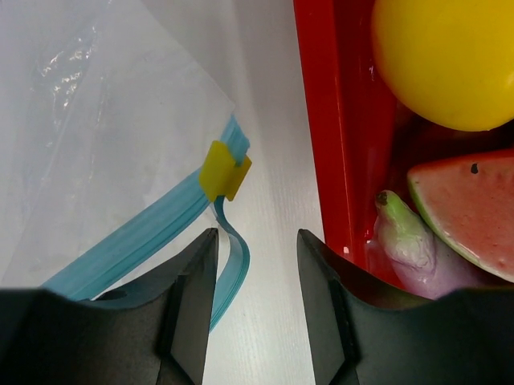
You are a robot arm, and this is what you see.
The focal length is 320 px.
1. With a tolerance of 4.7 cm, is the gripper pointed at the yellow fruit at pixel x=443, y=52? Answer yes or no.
no
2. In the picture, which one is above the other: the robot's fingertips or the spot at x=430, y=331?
the robot's fingertips
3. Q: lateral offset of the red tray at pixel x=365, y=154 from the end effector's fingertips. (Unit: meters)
right 0.053 m
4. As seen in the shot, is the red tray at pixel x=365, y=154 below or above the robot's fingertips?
above
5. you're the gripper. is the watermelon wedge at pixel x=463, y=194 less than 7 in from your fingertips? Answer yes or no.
yes
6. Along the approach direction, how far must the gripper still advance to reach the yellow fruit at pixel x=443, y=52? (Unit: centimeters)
1.9 cm
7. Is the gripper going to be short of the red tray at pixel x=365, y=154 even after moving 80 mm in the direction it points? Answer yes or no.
no
